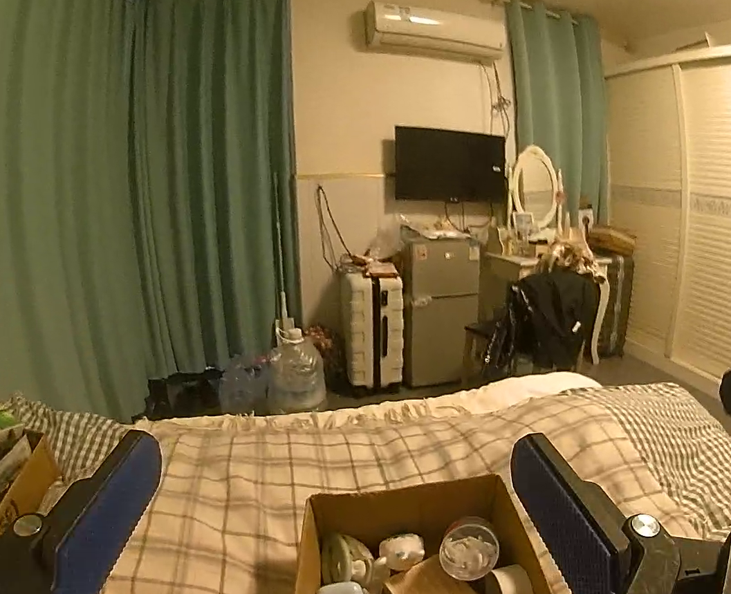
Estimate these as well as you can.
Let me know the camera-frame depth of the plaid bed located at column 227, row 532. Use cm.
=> 44.1 centimeters.
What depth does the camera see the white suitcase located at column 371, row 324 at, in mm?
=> 2145 millimeters.
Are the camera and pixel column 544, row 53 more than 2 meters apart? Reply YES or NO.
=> YES.
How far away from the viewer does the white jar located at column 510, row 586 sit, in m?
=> 0.309 meters.
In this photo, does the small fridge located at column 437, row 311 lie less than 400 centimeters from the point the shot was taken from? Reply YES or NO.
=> YES.
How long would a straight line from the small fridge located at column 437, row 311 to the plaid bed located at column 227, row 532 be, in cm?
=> 189.4 centimeters.
